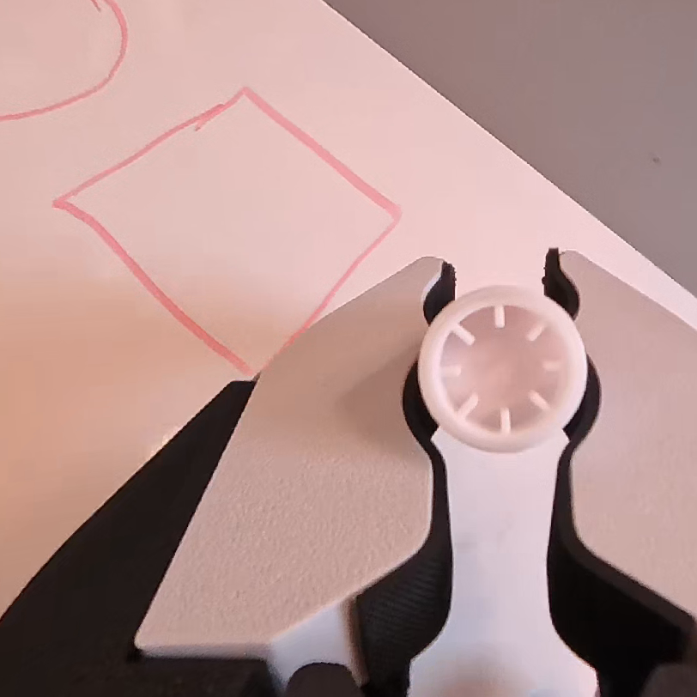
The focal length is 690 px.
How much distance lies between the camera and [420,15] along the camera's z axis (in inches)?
9.70

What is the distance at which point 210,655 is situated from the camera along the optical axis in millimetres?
69

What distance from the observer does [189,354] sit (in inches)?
7.87

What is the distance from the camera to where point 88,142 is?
0.740 feet

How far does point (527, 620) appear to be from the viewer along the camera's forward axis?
171mm

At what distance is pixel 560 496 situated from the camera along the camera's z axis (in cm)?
7.6

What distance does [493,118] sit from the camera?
0.23 metres

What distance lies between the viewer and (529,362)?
75 millimetres

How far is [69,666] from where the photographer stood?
0.07 meters
